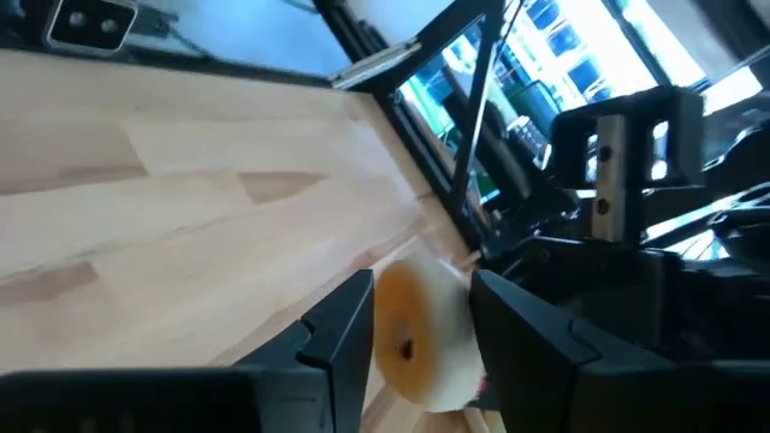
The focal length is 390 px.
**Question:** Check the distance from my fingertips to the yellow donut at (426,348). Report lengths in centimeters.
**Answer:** 1.7 cm.

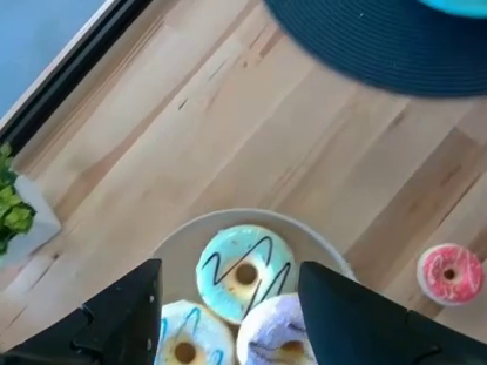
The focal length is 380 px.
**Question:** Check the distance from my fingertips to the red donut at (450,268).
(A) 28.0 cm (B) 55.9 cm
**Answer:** A

